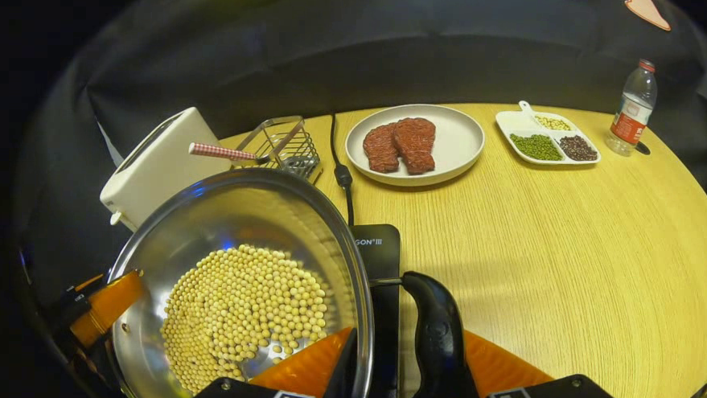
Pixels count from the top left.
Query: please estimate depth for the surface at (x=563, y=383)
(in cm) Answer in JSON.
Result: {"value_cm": 4.2}
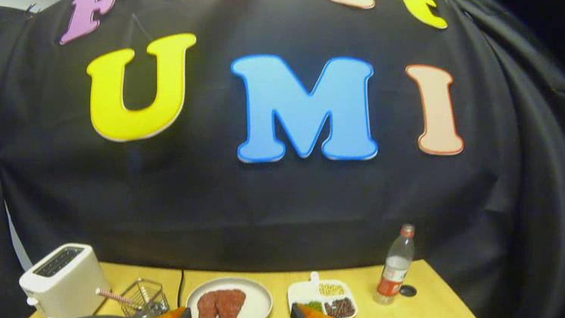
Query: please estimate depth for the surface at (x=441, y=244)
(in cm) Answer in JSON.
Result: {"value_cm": 65.2}
